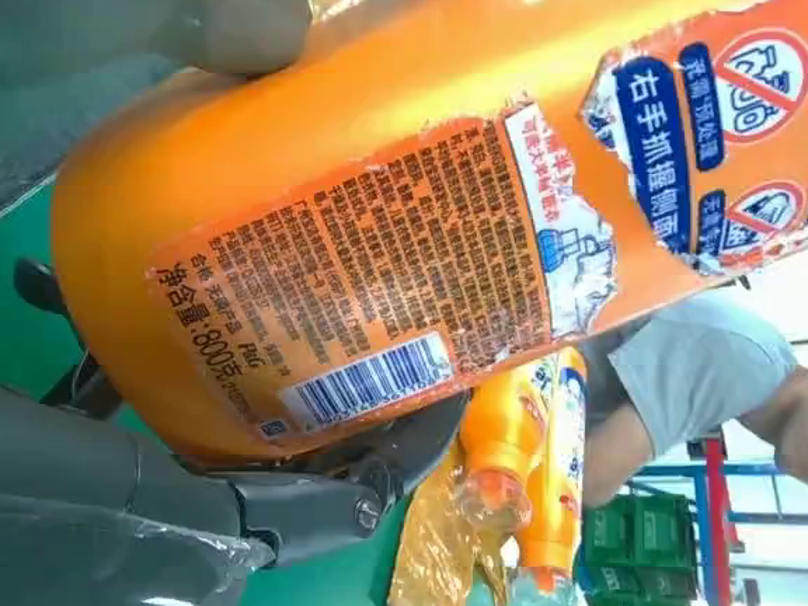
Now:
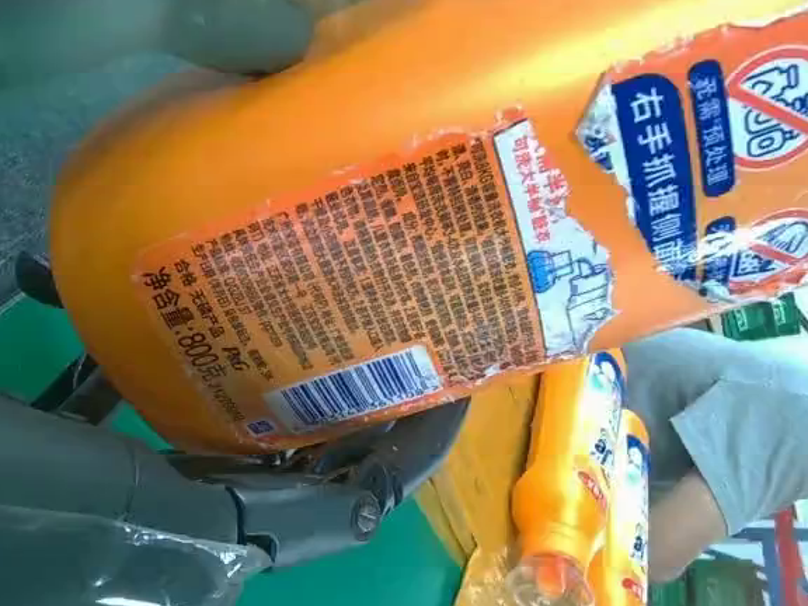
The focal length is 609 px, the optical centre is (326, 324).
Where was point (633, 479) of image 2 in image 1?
[570, 406]
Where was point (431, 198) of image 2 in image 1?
moved
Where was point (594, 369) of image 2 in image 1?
hidden
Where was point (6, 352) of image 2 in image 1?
out of view
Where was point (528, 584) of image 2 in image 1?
[473, 496]
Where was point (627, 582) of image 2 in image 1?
[563, 498]
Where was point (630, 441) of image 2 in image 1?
[569, 372]
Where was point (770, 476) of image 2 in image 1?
[693, 401]
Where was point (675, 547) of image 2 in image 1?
[608, 471]
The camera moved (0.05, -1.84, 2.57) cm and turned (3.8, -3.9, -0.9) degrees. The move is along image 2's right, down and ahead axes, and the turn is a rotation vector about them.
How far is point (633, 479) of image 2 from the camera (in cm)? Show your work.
Match in image 1: (570, 406)
Lens distortion: small
With the camera's turn undone = (570, 406) rotated by (-3.8, 3.9, 0.9) degrees = (621, 455)
Shift in y = 455 − 479 = -24 px
Pixels from centre = 455 − 324 = 131 px
Depth = (focal length × move down − pixels from centre × move ahead) ÷ shift = (609 × (-1.84) − 131 × 2.57) ÷ (-24) = (-1120.56 − 336.67) ÷ (-24) = -1457.23 ÷ (-24) = 60.7 cm
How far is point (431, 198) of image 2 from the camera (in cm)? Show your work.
Match in image 1: it moved, so can't triangulate
Depth by eye ≈ 9.8 cm
